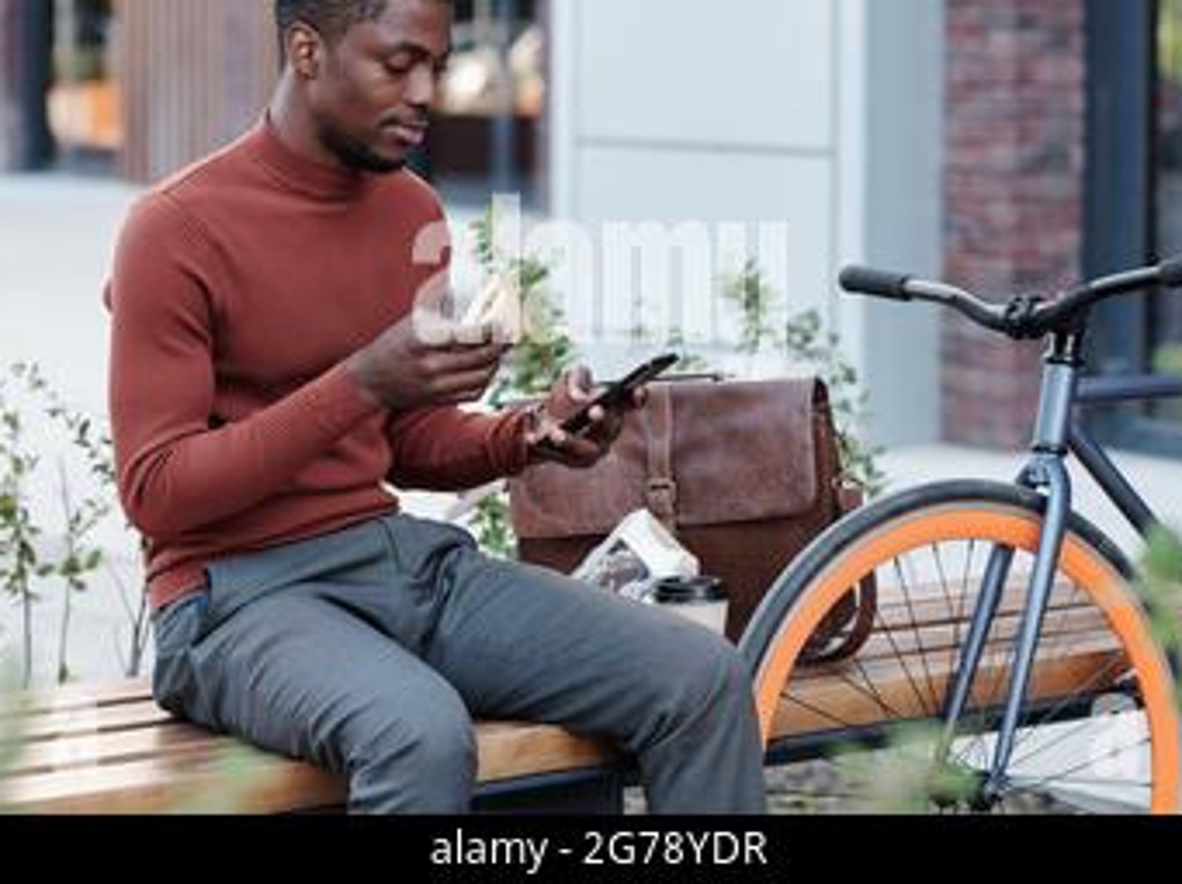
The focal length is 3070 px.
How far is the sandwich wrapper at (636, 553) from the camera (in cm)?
387.9
